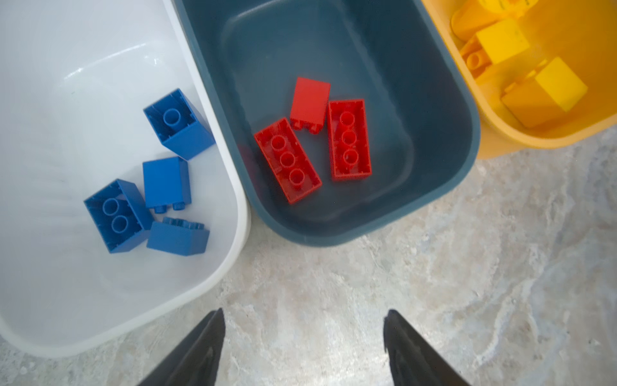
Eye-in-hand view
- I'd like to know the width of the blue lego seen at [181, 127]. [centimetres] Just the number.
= 3.5
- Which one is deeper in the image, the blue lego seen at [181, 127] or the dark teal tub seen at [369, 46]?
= dark teal tub
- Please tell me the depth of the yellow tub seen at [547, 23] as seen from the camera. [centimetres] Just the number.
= 21.4
